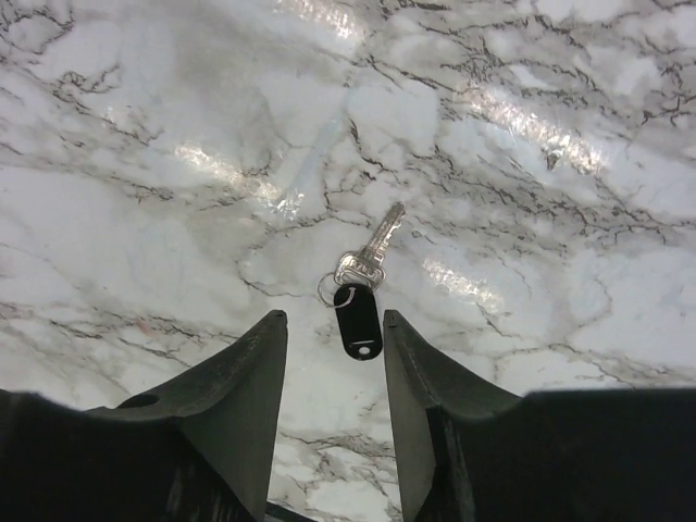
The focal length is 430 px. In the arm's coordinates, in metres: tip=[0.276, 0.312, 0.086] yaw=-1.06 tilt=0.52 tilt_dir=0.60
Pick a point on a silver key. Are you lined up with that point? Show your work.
Silver key: at (359, 266)
Where the gripper would land: (346, 251)
Offset right in the picture ≈ 0.006 m
Offset up in the picture ≈ -0.008 m
Picture right, in the arm's axes = (cos(yaw), sin(yaw)) = (cos(-1.06), sin(-1.06)) = (0.489, -0.872)
Picture up, in the arm's axes = (-sin(yaw), cos(yaw)) = (0.872, 0.489)
Move = offset right · picture right + offset up · picture up = 0.006 · (0.489, -0.872) + (-0.008) · (0.872, 0.489) = (-0.004, -0.009) m
Goal = tip + move = (0.276, 0.312) + (-0.004, -0.009) = (0.272, 0.303) m
Distance to move = √((-0.004)² + (-0.009)²) = 0.010 m
Lined up (within 0.02 m)? 0.010 < 0.02, so yes
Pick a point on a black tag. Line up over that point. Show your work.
Black tag: at (359, 315)
Where the gripper would land: (346, 251)
Offset right in the picture ≈ 0.006 m
Offset up in the picture ≈ -0.036 m
Picture right, in the arm's axes = (cos(yaw), sin(yaw)) = (cos(-1.06), sin(-1.06)) = (0.489, -0.872)
Picture up, in the arm's axes = (-sin(yaw), cos(yaw)) = (0.872, 0.489)
Move = offset right · picture right + offset up · picture up = 0.006 · (0.489, -0.872) + (-0.036) · (0.872, 0.489) = (-0.028, -0.023) m
Goal = tip + move = (0.276, 0.312) + (-0.028, -0.023) = (0.248, 0.289) m
Distance to move = √((-0.028)² + (-0.023)²) = 0.036 m
Lined up before the move (within 0.02 m)? 0.036 ≥ 0.02, so no
